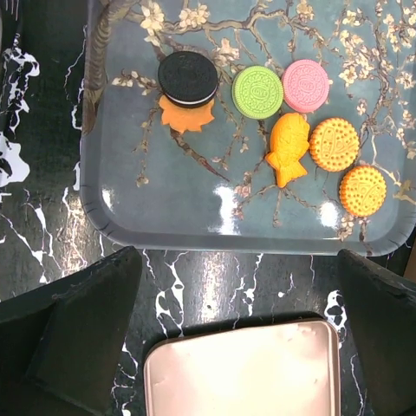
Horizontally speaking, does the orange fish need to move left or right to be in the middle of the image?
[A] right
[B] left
[B]
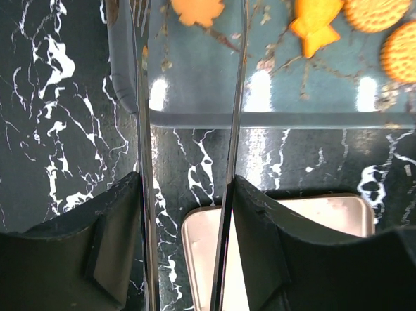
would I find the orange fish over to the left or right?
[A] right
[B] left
[A]
